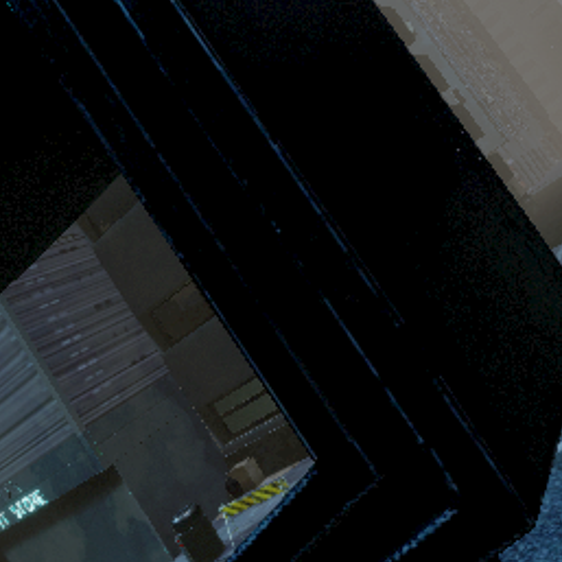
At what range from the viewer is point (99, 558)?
1441 centimetres

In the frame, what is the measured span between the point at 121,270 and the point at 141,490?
194 inches

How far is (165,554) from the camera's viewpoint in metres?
13.5

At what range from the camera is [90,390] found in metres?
13.9

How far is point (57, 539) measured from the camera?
48.8 feet

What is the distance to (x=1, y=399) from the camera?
14.1 m

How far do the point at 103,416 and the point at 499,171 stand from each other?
83.3 feet

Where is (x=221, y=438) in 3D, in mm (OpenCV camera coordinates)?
(-1408, 3575, 16008)

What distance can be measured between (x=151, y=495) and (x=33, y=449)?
2629 mm

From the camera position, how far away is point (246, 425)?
52.3 ft

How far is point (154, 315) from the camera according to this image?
16.3m

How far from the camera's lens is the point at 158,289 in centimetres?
1541

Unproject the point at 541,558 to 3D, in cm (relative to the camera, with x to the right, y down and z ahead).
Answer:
(211, 227, 597)

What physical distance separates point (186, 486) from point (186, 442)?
0.98 meters

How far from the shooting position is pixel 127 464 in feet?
45.0

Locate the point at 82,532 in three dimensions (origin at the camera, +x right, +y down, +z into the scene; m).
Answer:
(-4.18, 5.20, 14.44)
